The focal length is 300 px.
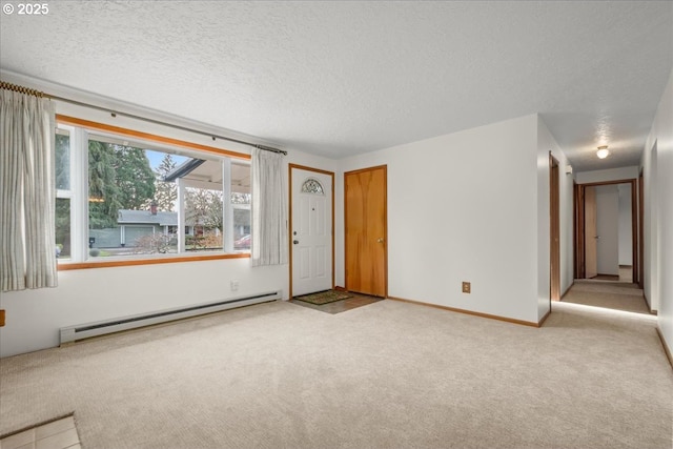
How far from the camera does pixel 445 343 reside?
2902 millimetres

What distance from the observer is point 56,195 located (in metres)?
2.85

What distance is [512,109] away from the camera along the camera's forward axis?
3.27 meters

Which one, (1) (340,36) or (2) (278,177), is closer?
(1) (340,36)

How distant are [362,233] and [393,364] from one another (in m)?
2.96

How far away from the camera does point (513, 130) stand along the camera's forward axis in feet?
11.6

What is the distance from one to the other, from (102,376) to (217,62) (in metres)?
2.52

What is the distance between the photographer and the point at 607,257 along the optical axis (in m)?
7.15

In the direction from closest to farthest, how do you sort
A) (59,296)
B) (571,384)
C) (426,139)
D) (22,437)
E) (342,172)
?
1. (22,437)
2. (571,384)
3. (59,296)
4. (426,139)
5. (342,172)

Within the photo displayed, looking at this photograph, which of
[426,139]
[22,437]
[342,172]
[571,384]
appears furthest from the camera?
[342,172]

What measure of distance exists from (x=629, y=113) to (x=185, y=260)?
5343mm

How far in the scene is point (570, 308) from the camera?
418 centimetres

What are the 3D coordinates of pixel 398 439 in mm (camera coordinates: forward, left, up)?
(1583, -321, -1119)

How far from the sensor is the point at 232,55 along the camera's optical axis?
2.26m

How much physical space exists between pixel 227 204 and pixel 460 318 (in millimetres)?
3369

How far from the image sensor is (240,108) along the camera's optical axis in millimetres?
3266

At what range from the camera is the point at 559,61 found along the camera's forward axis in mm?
2316

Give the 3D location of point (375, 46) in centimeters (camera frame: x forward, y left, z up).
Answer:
(215, -28, 126)

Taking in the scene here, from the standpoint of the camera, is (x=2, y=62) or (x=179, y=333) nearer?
(x=2, y=62)

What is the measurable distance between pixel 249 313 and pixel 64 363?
182 cm

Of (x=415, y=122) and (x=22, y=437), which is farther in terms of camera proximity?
(x=415, y=122)

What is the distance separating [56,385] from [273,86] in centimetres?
283

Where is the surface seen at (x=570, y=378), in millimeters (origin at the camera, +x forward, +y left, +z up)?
(2217, -1709, -1122)
